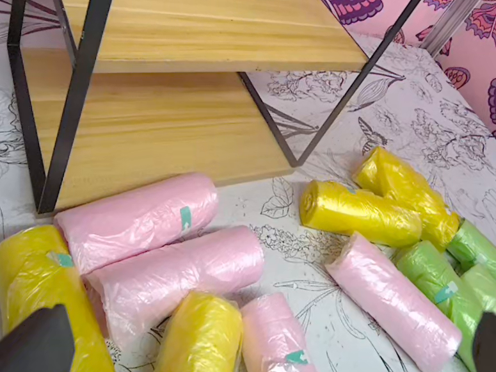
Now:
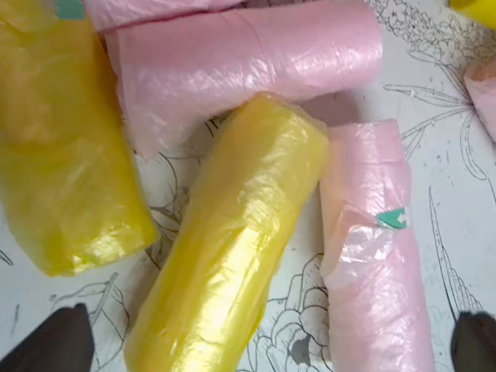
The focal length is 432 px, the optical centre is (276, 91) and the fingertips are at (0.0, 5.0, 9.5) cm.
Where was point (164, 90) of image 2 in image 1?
[131, 296]
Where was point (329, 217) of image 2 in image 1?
out of view
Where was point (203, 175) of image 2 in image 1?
[160, 361]
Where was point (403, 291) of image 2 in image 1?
out of view
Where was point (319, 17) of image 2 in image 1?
[219, 238]
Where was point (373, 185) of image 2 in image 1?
[277, 335]
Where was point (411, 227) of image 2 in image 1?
[312, 365]
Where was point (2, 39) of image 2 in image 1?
[26, 284]
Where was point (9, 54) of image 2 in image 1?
[30, 292]
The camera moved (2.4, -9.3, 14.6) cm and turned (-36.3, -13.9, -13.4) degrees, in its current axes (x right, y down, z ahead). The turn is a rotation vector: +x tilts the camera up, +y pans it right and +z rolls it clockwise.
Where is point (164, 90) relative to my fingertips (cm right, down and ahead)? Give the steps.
Match in image 1: (131, 296)
Lens distortion: small, but non-square pixels can throw off triangulation
Depth by eye ≈ 19.6 cm
Right of the camera = (x - centre x) * depth / focal length = (164 - 276) * 19.6 / 432 = -5.1 cm
Down from the camera = (y - centre y) * depth / focal length = (90 - 91) * 19.6 / 432 = 0.0 cm
Offset = (right, down, depth) - fingertips = (-5.1, 0.0, 19.6) - (0.0, 5.0, 9.5) = (-5.1, -5.0, 10.1) cm
If I closed now, would that point be between the fingertips? no
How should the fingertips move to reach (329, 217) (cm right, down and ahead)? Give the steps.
Match in image 1: out of view, so can't triangulate
Depth by eye ≈ 24.0 cm
Right of the camera ≈ 3.0 cm
Down from the camera ≈ 6.6 cm
Offset = (right, down, depth) - fingertips = (3.0, 6.6, 24.0) - (0.0, 5.0, 9.5) = (3.0, 1.6, 14.5) cm
If I closed now, would that point be between the fingertips? no
